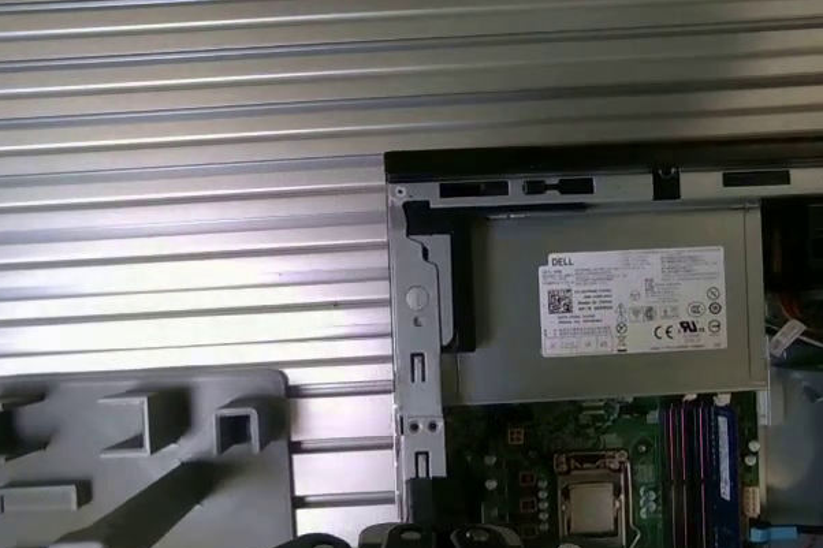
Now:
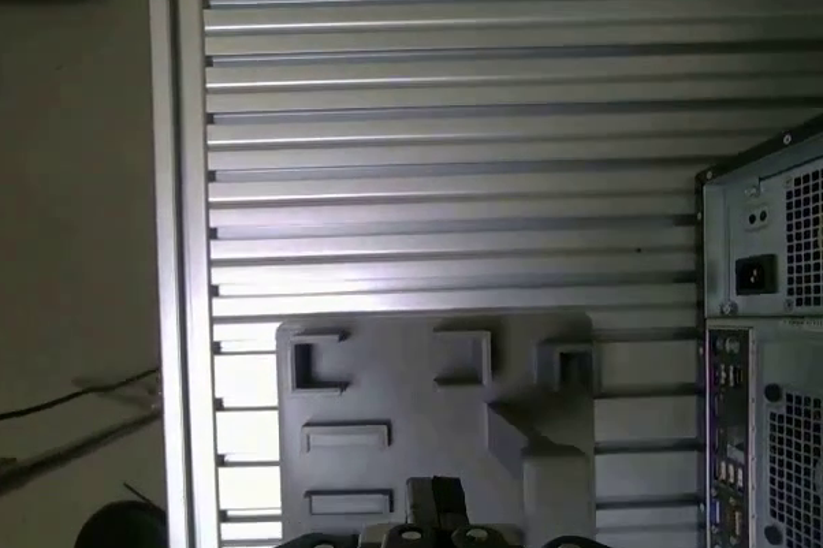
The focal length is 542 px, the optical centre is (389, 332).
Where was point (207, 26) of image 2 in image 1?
out of view
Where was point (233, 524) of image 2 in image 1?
out of view
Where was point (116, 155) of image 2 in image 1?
hidden
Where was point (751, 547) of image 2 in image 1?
out of view
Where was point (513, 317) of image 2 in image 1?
[201, 377]
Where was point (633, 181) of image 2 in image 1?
[321, 234]
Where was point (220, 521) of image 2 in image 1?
out of view
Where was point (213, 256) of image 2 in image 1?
out of view
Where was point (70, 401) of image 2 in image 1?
out of view
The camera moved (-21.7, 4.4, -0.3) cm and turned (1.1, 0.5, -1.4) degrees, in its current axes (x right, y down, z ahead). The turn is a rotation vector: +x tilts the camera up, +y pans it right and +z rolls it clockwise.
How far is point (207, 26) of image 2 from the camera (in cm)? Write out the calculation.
In image 1: out of view, so can't triangulate
Depth ≈ 36.9 cm
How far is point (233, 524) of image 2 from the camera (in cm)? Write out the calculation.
In image 1: out of view, so can't triangulate
Depth ≈ 37.8 cm
